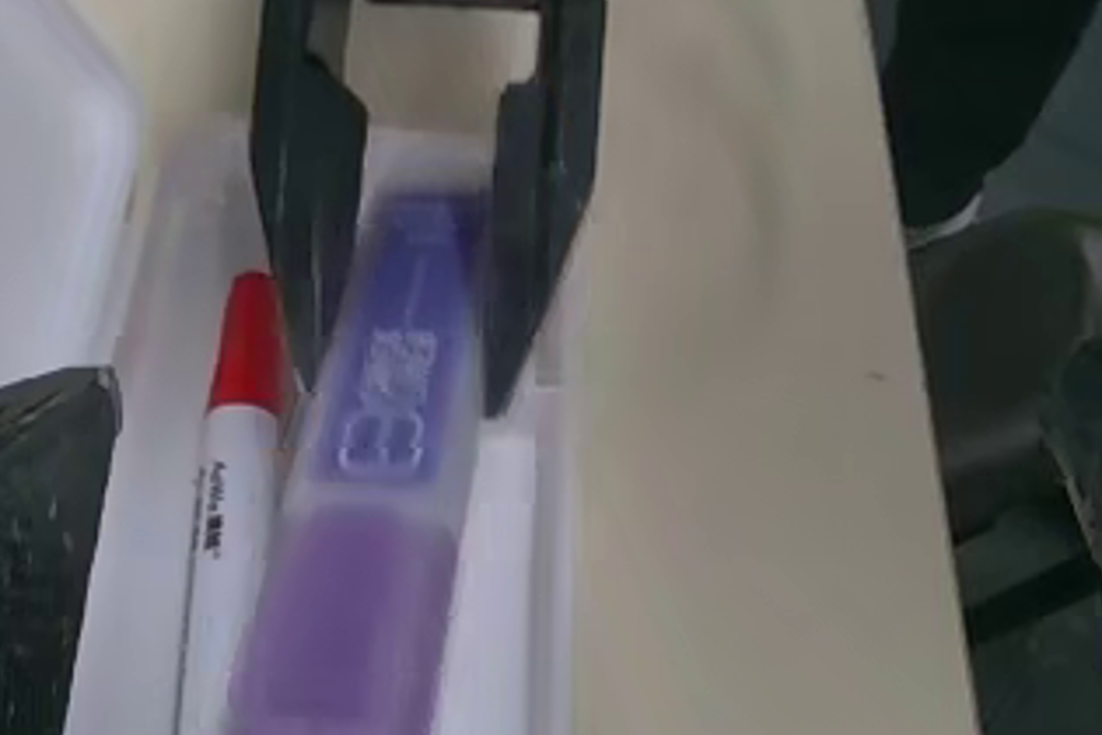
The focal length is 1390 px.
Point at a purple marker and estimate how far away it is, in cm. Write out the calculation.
Position in the image: (334, 691)
Edges: (293, 475), (466, 503)
Span in pixels = sqrt((466 - 293)^2 + (503 - 475)^2) = 175 px
Actual span: about 2.6 cm
Distance from the camera = focal length * actual span / span in pixels = 1390 * 2.6 / 175 = 20.7 cm
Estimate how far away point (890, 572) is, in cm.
25.8
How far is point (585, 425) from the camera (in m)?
0.271
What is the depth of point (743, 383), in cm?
27.9
